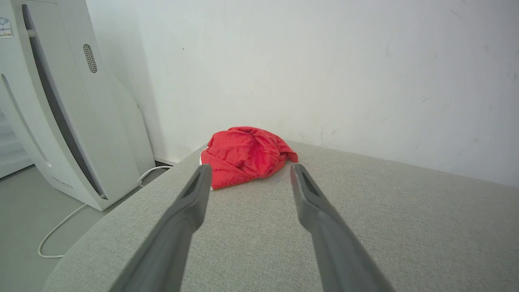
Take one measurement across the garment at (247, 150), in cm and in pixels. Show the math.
Real span ≈ 10.3 cm
Opposite edges: (242, 126), (254, 179)
Span in the image = sqrt((254 - 242)^2 + (179 - 126)^2) = 54 px
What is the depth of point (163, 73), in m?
0.802
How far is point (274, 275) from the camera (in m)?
0.221
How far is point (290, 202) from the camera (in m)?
0.310
